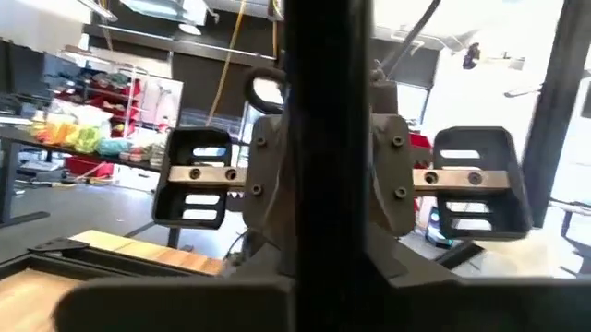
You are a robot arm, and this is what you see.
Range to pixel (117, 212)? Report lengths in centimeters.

roughly 304.2 cm

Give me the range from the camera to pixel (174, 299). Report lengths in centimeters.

roughly 3.5 cm

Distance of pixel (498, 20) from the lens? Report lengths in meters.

roughly 3.531 m

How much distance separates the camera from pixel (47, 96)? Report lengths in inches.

roughly 138.8 in

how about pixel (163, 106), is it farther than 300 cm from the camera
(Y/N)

Y

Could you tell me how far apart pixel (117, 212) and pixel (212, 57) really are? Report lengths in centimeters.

roughly 221.3 cm

